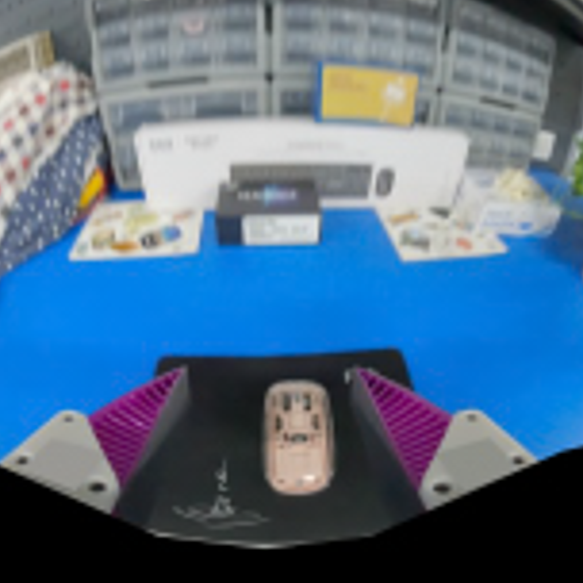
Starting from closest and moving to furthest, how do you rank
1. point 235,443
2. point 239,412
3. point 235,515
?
1. point 235,515
2. point 235,443
3. point 239,412

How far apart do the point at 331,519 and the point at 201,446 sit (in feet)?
0.438

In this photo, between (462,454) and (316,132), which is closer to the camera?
(462,454)

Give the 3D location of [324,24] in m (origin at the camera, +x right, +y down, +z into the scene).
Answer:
(0.058, -0.386, 0.377)

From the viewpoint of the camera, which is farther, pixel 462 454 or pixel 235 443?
pixel 235 443

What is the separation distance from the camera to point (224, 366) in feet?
1.105

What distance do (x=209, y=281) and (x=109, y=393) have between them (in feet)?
0.624

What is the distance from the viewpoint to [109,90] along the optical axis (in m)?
0.415

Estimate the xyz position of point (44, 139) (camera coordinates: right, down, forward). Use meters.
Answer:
(-0.409, -0.237, 0.399)

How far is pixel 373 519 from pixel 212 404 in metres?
0.188

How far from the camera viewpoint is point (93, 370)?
1.045 feet

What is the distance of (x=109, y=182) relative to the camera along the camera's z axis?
556 millimetres

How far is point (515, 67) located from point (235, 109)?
543 millimetres

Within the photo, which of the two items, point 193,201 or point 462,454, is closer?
point 462,454

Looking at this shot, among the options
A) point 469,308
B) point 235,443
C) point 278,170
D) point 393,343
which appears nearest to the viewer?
point 235,443

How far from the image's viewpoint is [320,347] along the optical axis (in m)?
0.361

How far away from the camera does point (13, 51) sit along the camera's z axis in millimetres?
363

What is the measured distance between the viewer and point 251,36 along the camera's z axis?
38.6cm

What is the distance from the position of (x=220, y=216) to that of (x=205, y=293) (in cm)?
10.8

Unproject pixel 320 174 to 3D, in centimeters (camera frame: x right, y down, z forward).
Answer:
(4.7, -18.0, 49.9)

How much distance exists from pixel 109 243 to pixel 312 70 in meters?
0.417

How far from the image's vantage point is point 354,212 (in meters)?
0.540

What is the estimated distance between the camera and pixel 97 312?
37.3cm
